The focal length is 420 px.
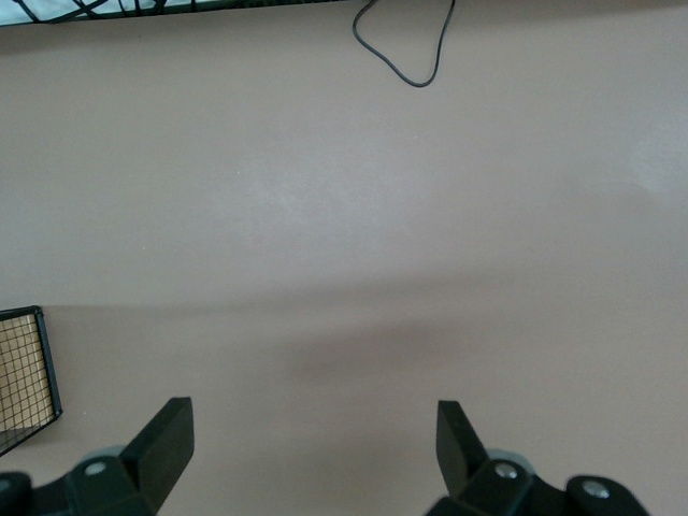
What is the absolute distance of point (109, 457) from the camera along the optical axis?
0.379ft

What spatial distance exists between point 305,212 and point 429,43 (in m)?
0.281

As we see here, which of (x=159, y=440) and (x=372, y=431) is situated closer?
(x=159, y=440)

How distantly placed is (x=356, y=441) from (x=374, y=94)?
47.9 centimetres

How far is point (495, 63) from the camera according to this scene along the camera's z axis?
558mm

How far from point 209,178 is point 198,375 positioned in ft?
0.886

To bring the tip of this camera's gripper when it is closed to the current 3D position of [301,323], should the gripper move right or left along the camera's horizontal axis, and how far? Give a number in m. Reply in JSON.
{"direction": "left", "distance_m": 0.051}

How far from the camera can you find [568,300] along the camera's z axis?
0.581 metres

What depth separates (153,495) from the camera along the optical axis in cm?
11.9

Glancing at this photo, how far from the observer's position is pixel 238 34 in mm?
547

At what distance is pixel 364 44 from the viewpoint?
0.552 metres

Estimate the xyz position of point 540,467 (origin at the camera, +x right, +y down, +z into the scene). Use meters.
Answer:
(0.279, 0.299, 0.594)

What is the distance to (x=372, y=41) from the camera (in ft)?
1.811

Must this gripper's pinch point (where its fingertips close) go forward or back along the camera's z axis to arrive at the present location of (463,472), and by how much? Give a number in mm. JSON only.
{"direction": "back", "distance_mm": 48}

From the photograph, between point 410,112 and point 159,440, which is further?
point 410,112

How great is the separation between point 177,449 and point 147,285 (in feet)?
1.569

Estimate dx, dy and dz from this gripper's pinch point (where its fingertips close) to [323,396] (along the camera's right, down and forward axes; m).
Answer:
(-0.022, 0.130, 0.415)

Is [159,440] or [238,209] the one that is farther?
[238,209]

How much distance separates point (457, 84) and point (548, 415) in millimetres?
481

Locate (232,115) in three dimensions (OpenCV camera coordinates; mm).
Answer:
(-152, -192, 553)

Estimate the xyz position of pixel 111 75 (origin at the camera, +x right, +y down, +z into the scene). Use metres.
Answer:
(-0.312, -0.244, 0.545)

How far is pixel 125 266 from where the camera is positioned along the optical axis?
1.840ft

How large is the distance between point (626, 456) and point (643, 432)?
0.042 meters

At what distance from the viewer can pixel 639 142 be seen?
571 mm

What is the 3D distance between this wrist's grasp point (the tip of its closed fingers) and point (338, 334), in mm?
413
